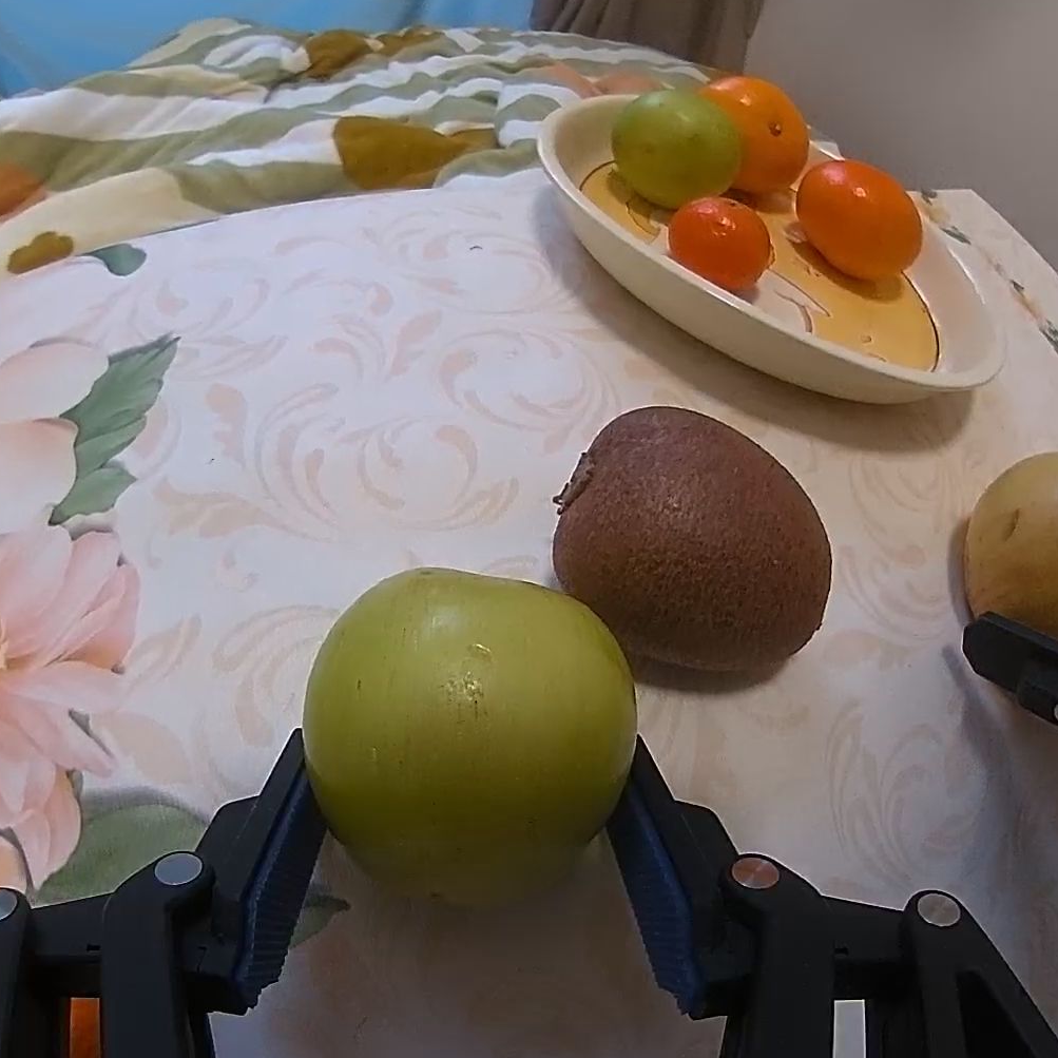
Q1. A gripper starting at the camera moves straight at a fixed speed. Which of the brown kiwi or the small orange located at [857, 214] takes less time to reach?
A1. The brown kiwi.

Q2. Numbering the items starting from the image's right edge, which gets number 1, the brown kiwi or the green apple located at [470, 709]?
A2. The brown kiwi.

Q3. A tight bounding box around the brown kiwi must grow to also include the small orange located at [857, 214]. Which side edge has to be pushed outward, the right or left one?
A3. Right.

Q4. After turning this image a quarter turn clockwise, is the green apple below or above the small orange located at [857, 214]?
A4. Above.

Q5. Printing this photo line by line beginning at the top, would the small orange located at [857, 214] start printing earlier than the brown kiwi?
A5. Yes.

